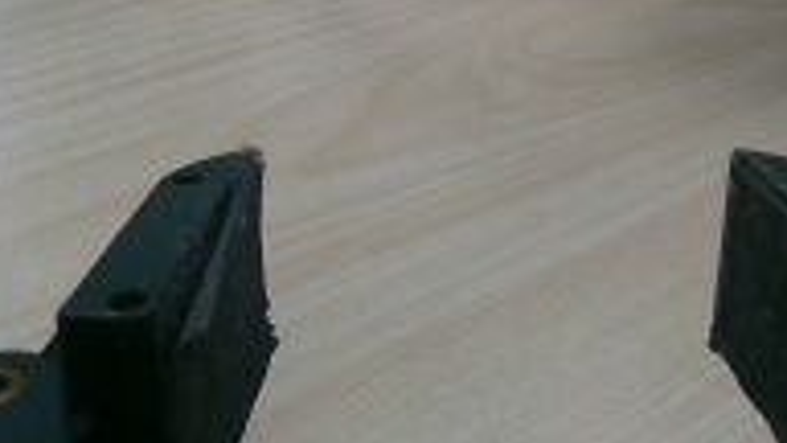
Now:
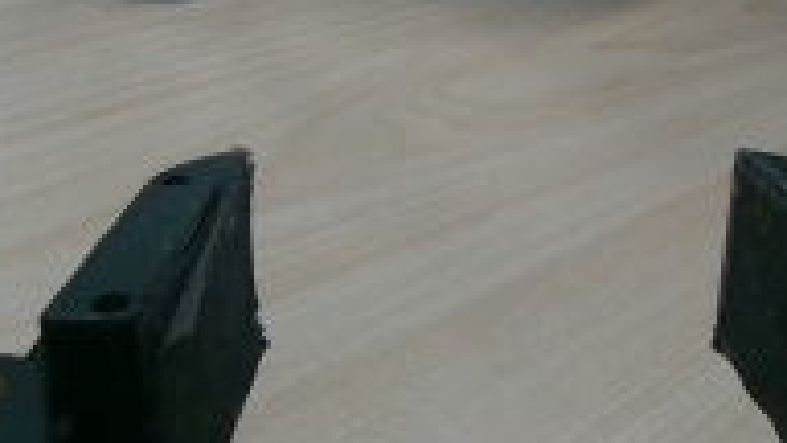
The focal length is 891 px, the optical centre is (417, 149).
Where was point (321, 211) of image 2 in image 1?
[407, 169]
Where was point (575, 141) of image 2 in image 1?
[663, 99]
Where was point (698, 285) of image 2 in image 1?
out of view
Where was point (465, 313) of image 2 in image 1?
[561, 273]
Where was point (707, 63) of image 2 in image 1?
out of view
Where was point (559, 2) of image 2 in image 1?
out of view
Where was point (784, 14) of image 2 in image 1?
out of view
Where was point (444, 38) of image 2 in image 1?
out of view
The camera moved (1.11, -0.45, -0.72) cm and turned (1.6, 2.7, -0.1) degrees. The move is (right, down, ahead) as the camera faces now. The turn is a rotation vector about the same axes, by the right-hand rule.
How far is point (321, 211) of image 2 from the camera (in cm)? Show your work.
Match in image 1: (407, 169)
Lens distortion: small
Corrected for the turn = (407, 169) rotated by (-1.6, -2.7, 0.1) degrees = (365, 194)
Parallax in x = 365 − 321 = 44 px
Pixels from centre = 365 − 417 = -52 px
Depth = (focal length × move right − pixels from centre × move ahead) / parallax = (891 × 1.11 − (-52) × (-0.72)) / 44 = (989.01 − 37.44) / 44 = 951.57 / 44 = 21.6 cm
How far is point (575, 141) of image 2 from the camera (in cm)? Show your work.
Match in image 1: (663, 99)
Lens distortion: small
Corrected for the turn = (663, 99) rotated by (-1.6, -2.7, 0.1) degrees = (618, 125)
Parallax in x = 618 − 575 = 43 px
Pixels from centre = 618 − 417 = 201 px
Depth = (focal length × move right − pixels from centre × move ahead) / parallax = (891 × 1.11 − 201 × (-0.72)) / 43 = (989.01 − (-144.72)) / 43 = 1133.73 / 43 = 26.4 cm
